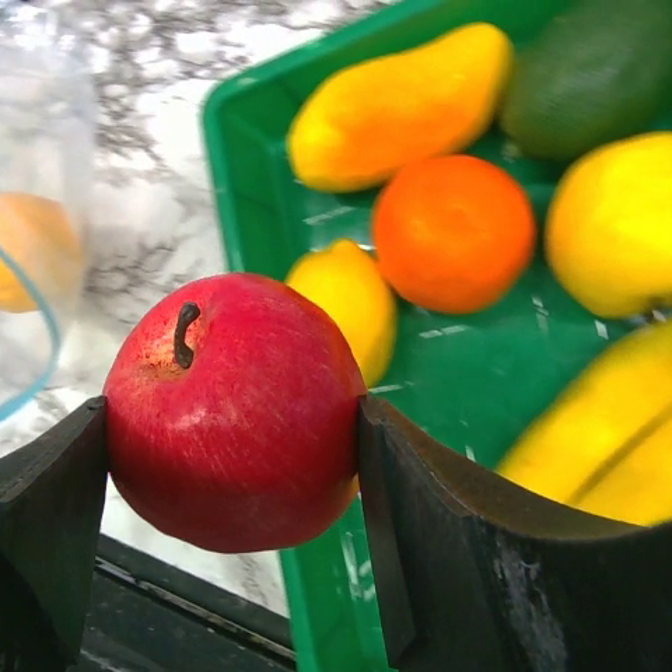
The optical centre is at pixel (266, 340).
> Express the location of the red apple relative to the camera as a 3D vector in centimeters, with the axes being x right, y down, z forward.
(-0.7, 1.0, 12.3)
> Report the vector from the camera to the lemon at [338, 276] as three numbers in centimeters, with axes x right, y down, z forward.
(3.6, -3.2, 27.7)
